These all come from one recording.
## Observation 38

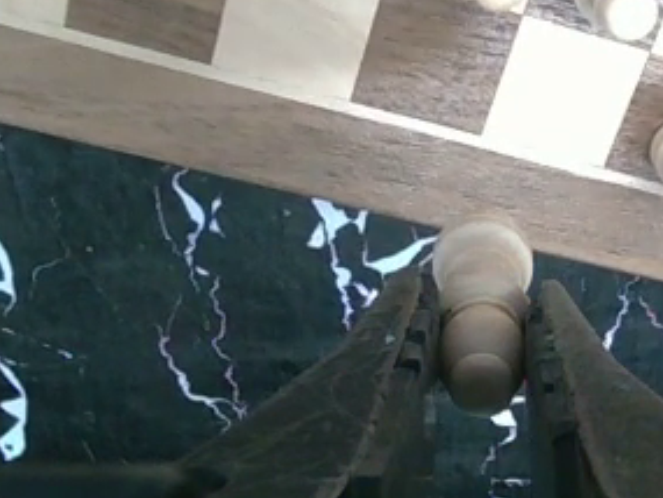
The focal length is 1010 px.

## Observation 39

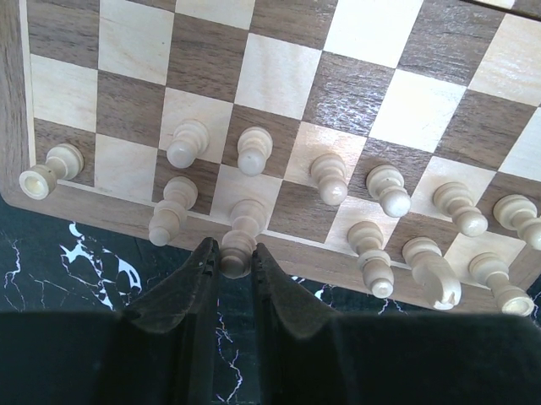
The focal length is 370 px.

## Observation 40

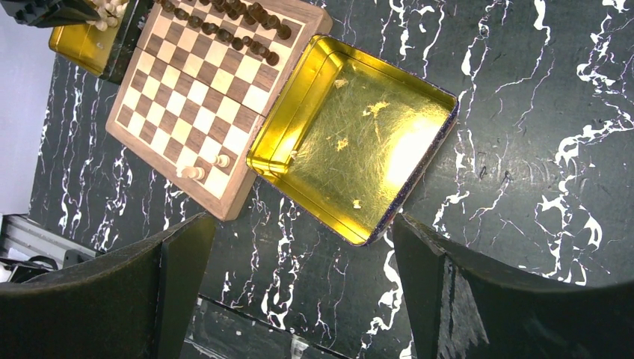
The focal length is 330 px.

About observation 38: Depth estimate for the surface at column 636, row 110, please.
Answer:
It's about 22.3 cm away.
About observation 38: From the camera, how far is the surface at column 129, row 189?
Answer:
Roughly 26.4 cm from the viewpoint.
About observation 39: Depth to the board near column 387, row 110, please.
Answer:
It's roughly 16.0 cm from the lens.
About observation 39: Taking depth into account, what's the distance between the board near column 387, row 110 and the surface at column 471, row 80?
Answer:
My estimate is 3.3 cm.
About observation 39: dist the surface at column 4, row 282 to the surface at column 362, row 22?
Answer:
Best guess: 28.0 cm.
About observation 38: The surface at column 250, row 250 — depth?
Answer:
The camera is 27.2 cm from the surface at column 250, row 250.
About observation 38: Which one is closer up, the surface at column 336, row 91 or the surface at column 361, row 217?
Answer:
The surface at column 336, row 91 is nearer.
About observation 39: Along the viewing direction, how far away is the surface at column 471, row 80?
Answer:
15.3 cm from the camera.
